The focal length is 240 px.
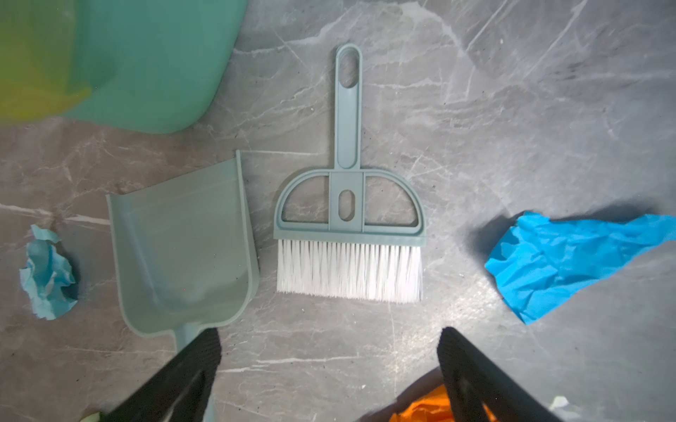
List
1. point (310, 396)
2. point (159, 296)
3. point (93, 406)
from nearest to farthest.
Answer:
point (310, 396) → point (159, 296) → point (93, 406)

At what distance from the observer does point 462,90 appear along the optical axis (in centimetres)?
15.6

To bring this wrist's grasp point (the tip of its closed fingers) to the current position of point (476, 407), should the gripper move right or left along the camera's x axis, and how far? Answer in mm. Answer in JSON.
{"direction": "right", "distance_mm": 44}

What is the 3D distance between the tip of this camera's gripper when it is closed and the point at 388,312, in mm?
93

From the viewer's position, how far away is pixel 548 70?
14.6 centimetres

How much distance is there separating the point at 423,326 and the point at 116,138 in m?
0.293

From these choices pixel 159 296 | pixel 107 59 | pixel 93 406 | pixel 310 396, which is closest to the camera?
pixel 107 59

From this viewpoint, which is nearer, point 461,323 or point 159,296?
point 461,323

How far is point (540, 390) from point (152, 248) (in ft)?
1.023

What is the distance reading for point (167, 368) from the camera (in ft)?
0.214

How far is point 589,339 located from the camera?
15.1 cm

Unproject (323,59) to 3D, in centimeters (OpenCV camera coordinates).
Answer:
(-0.4, -9.9, 17.2)

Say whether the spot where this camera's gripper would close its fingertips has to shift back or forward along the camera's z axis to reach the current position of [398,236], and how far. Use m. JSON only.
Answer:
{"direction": "forward", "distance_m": 0.069}

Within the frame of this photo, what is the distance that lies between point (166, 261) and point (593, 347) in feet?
1.042

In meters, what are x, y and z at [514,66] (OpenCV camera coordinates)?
(0.117, -0.083, 0.149)

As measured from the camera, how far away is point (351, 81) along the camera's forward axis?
169 mm

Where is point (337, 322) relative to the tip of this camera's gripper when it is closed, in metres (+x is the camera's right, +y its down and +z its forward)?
(0.007, 0.032, 0.087)

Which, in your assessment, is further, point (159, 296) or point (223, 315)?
point (159, 296)

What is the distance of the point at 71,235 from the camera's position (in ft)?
0.742

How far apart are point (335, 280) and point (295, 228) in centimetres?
4.7

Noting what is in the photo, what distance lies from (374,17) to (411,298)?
185 mm

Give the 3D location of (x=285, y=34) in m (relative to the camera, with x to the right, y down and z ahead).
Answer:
(-0.033, -0.119, 0.176)

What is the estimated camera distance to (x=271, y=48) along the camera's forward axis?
0.178m

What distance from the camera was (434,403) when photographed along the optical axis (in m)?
0.159

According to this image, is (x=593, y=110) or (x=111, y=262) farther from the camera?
(x=111, y=262)

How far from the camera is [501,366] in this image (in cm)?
16.1

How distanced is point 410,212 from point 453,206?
0.028 meters
